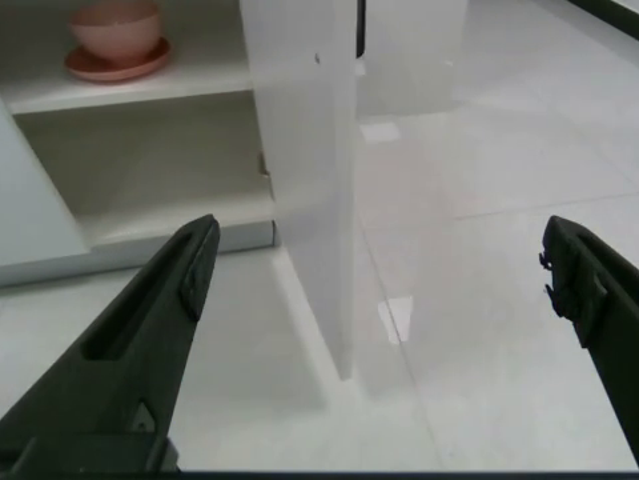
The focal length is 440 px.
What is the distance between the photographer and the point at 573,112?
4.350 ft

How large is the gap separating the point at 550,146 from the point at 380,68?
0.55 m

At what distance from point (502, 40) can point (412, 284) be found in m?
1.36

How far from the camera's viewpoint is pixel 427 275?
90.9 centimetres

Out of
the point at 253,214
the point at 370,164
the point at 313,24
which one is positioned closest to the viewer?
the point at 313,24

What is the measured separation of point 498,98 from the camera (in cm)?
140.5

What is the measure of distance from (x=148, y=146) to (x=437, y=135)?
0.79 meters

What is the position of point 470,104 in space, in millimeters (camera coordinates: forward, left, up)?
(1385, -498, 444)

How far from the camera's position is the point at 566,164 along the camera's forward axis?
1149 millimetres

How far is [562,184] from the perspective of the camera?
1093mm

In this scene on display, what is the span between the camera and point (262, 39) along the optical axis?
562mm

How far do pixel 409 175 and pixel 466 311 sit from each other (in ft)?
1.43

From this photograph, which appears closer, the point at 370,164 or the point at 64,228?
the point at 64,228

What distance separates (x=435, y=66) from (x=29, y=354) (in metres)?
1.26

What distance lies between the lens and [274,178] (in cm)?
76.0

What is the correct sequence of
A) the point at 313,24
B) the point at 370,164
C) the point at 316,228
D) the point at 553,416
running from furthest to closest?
the point at 370,164 > the point at 553,416 > the point at 316,228 > the point at 313,24

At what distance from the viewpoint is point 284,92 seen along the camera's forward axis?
0.52 meters

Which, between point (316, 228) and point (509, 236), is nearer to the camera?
point (316, 228)

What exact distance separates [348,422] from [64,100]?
26.44 inches

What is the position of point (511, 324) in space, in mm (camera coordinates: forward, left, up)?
(813, -374, -164)

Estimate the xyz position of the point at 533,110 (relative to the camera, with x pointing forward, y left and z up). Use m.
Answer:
(1.343, -0.691, 0.420)

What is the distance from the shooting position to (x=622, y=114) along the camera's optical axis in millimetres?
1305

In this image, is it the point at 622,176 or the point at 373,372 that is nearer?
the point at 373,372
